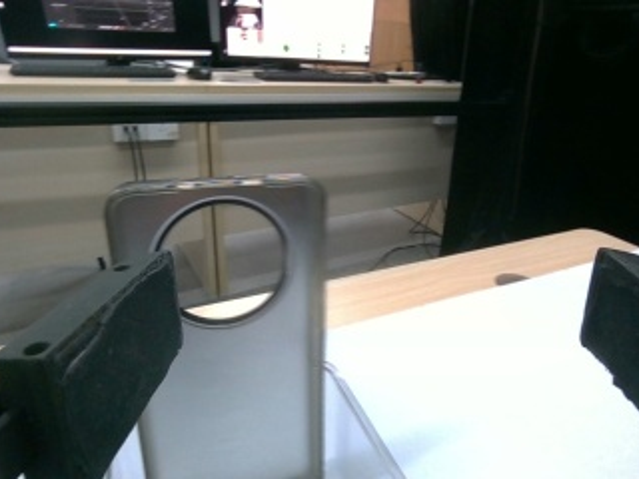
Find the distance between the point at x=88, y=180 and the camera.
Approximately 120.8 centimeters
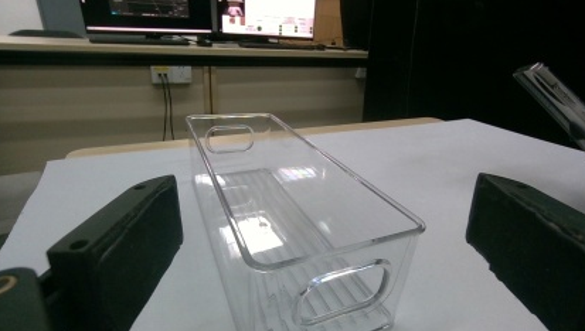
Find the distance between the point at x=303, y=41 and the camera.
Approximately 198.5 centimeters
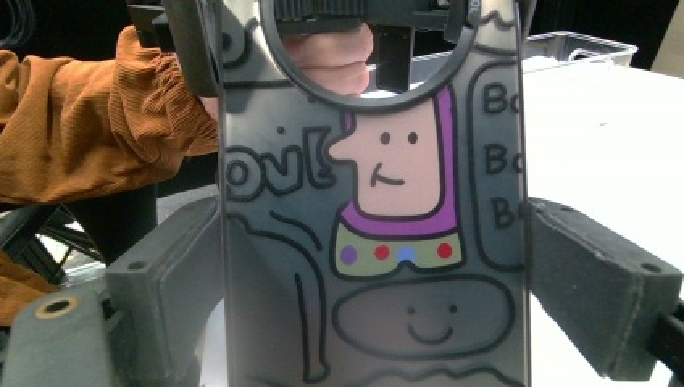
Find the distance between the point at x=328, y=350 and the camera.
Approximately 8.5 centimeters
